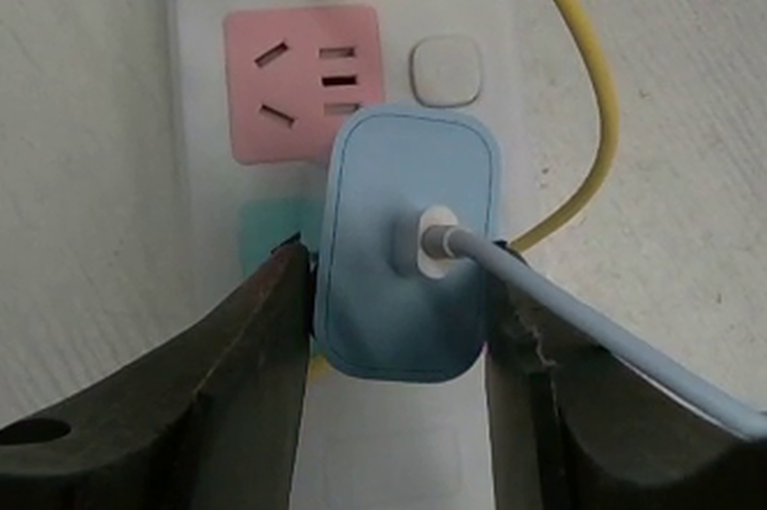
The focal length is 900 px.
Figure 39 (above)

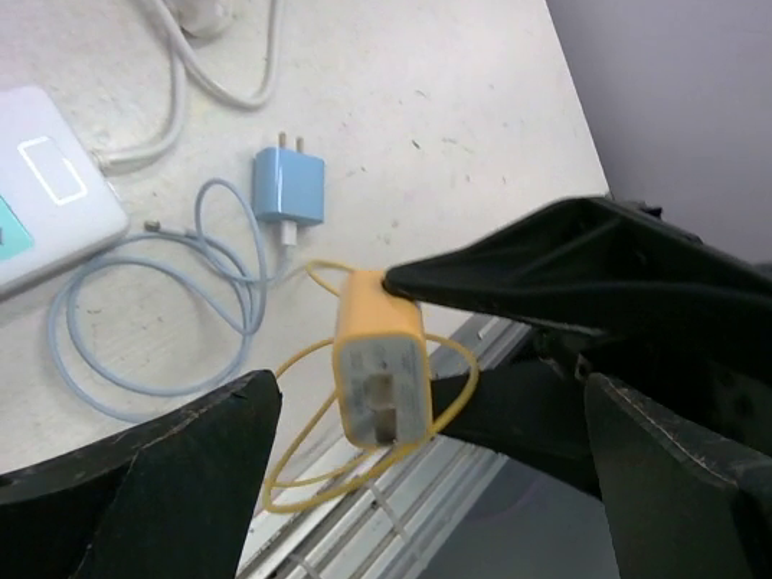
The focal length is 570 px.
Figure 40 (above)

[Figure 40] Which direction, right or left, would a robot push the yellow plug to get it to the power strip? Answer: Left
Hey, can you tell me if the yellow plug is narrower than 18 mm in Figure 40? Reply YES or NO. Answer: NO
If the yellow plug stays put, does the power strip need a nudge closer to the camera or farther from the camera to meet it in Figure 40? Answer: Closer
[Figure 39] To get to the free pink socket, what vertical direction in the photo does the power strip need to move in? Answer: Up
